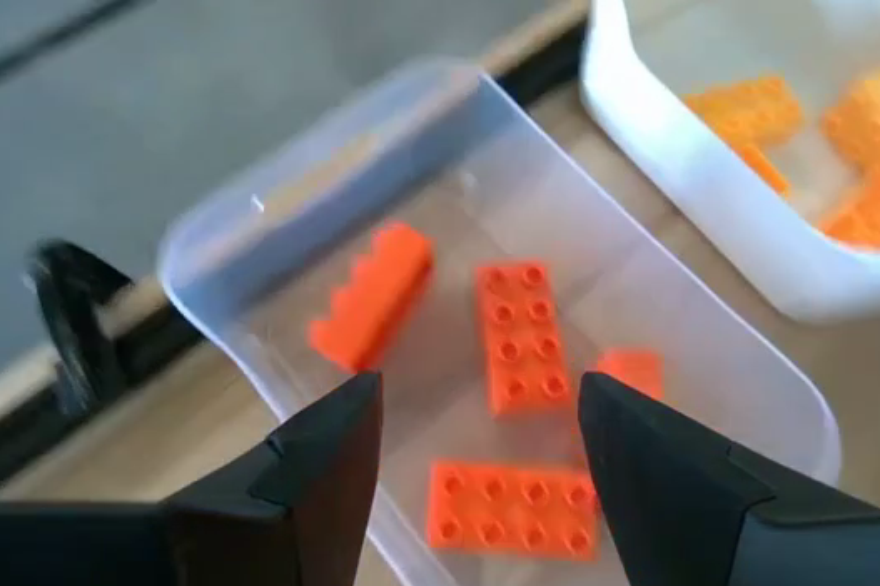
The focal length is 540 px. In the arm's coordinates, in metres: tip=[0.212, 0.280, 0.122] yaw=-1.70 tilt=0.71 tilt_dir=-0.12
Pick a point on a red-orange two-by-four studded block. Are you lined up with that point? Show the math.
Red-orange two-by-four studded block: at (506, 510)
Going straight down, the gripper lands at: (469, 459)
Gap right in the image: about 0.013 m
Gap up in the image: about -0.021 m
Image right, in the arm's axes = (cos(yaw), sin(yaw)) = (cos(-1.70), sin(-1.70)) = (-0.129, -0.992)
Image up, in the arm's axes = (-sin(yaw), cos(yaw)) = (0.992, -0.129)
Move = gap right * image right + gap up * image up = 0.013 * (-0.129, -0.992) + (-0.021) * (0.992, -0.129) = (-0.023, -0.010) m
New position = tip + move = (0.212, 0.280) + (-0.023, -0.010) = (0.189, 0.270) m
Length of the move = sqrt((-0.023)^2 + (-0.010)^2) = 0.025 m
Lined up (within 0.02 m)? 0.025 >= 0.02, so no
